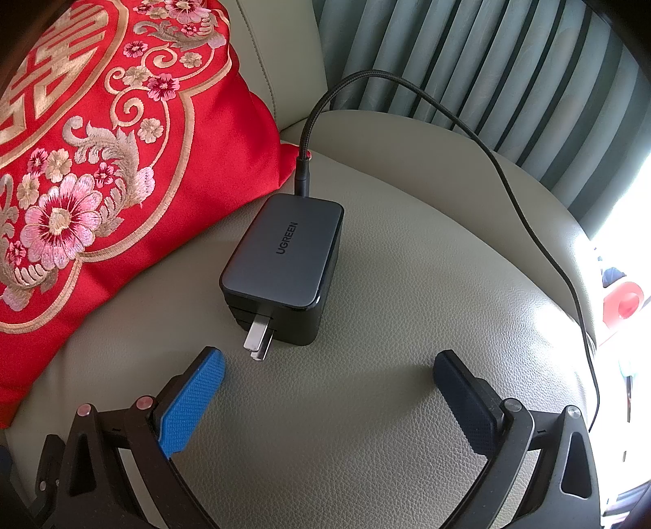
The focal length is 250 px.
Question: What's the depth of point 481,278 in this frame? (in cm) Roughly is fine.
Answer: 15cm.

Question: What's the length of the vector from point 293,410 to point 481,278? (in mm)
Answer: 147mm.

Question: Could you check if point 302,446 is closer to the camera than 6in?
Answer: Yes.

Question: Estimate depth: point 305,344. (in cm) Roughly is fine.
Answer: 12cm.

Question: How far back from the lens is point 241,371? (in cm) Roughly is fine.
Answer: 11cm.

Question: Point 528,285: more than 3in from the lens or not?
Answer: Yes.

